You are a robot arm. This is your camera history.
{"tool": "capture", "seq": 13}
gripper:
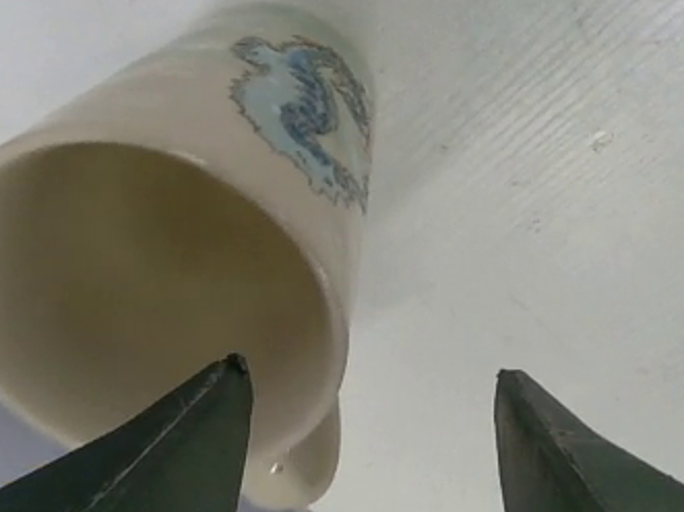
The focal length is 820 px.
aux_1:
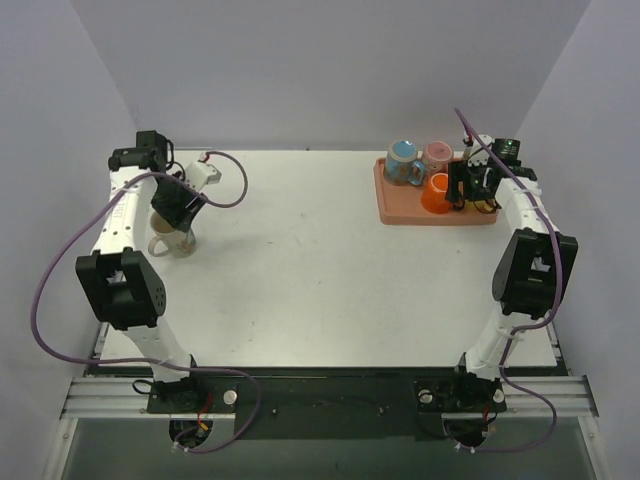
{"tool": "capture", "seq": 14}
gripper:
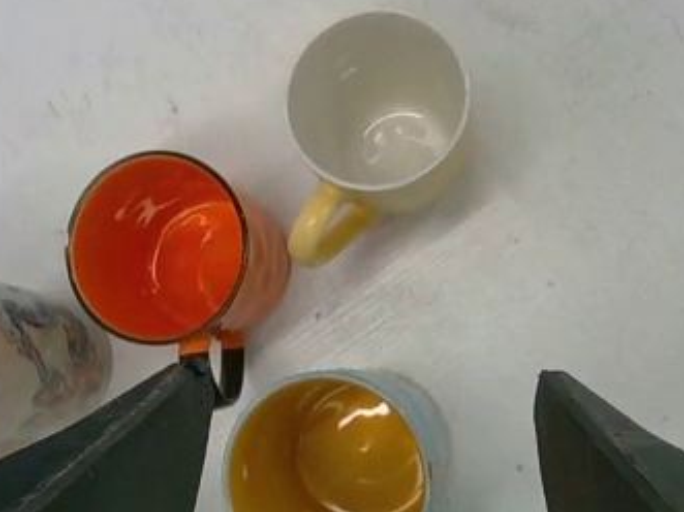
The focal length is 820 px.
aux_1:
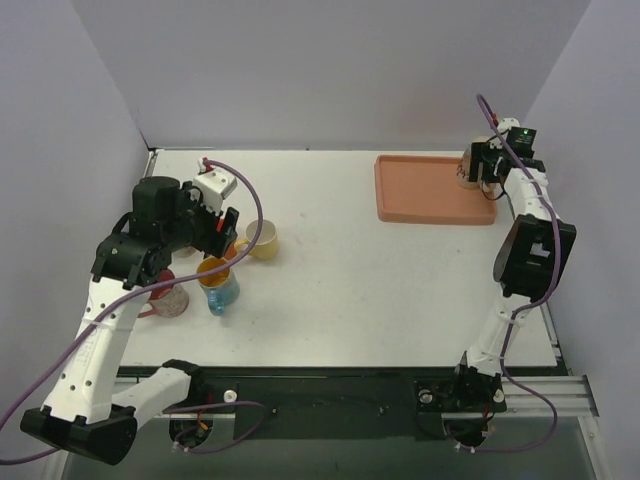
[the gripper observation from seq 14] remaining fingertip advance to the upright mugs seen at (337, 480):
11.1 centimeters
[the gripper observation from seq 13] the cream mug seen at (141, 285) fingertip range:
10.5 centimeters
